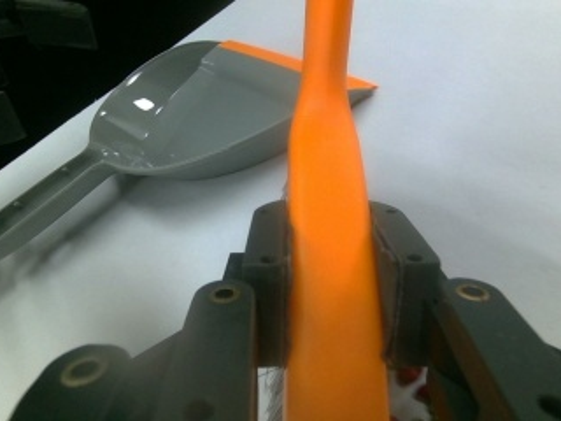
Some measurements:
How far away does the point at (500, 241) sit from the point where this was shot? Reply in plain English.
The depth of the point at (500, 241) is 14.4cm.

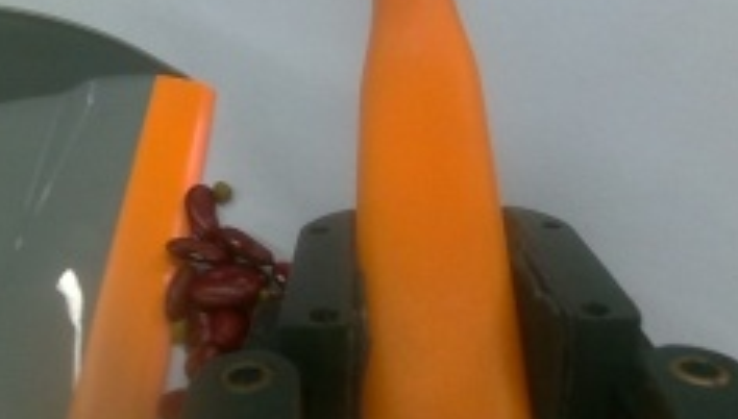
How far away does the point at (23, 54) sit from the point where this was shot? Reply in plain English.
The depth of the point at (23, 54) is 20.3cm.

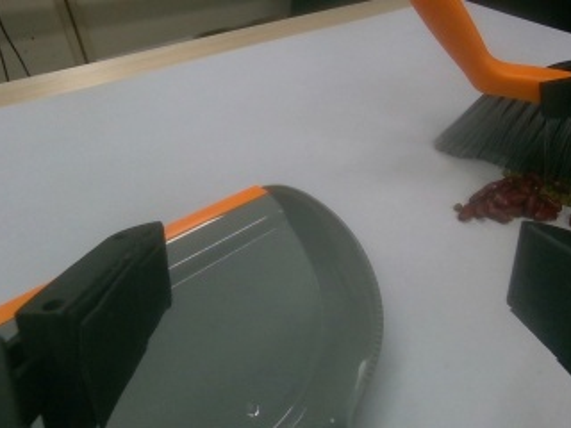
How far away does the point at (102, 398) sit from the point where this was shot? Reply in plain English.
The depth of the point at (102, 398) is 6.7cm.

